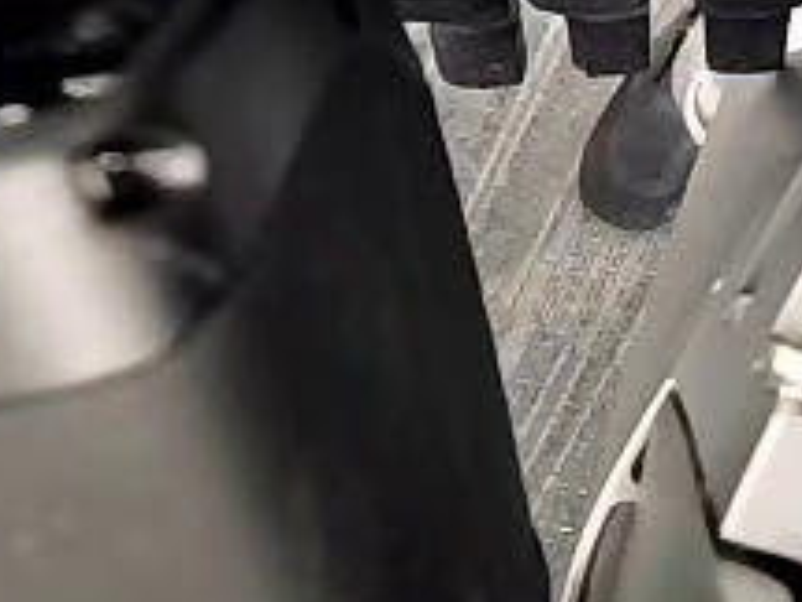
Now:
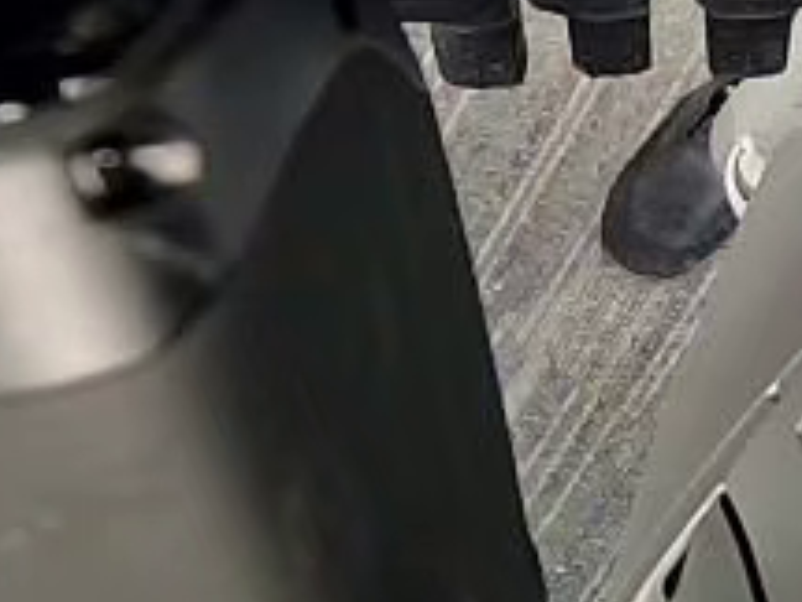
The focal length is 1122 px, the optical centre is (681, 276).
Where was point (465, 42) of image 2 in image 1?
on the gripper
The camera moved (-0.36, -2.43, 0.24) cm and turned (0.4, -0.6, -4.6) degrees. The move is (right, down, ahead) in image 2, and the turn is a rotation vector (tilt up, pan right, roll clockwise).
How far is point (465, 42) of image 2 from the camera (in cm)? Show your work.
Match in image 1: it moves with the camera, so can't triangulate
Estimated depth ≈ 12.9 cm
